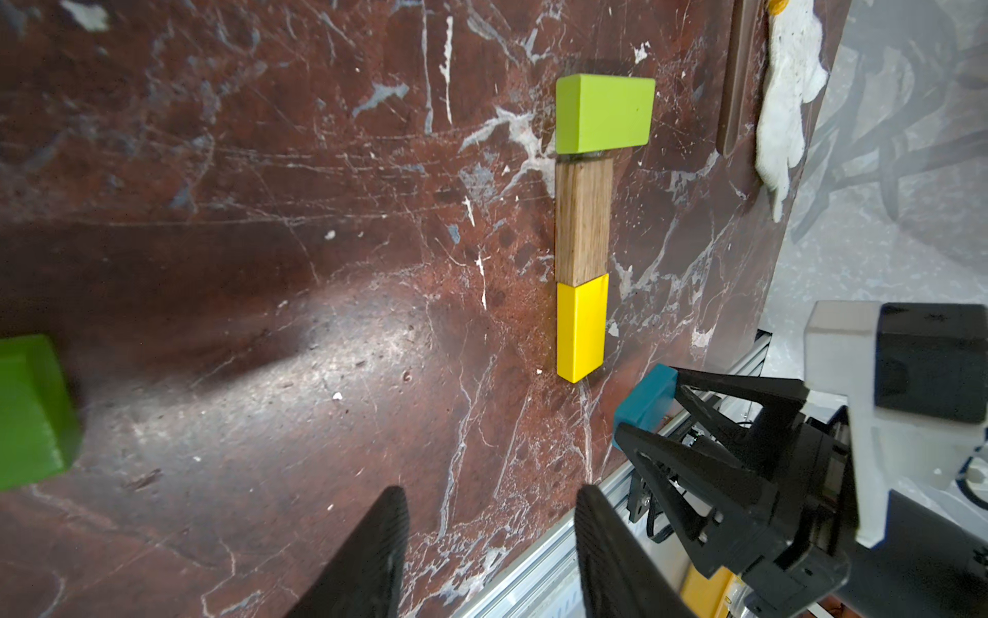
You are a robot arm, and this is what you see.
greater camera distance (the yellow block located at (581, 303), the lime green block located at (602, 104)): the yellow block
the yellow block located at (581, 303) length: 6 centimetres
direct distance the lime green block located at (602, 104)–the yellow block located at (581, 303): 9 centimetres
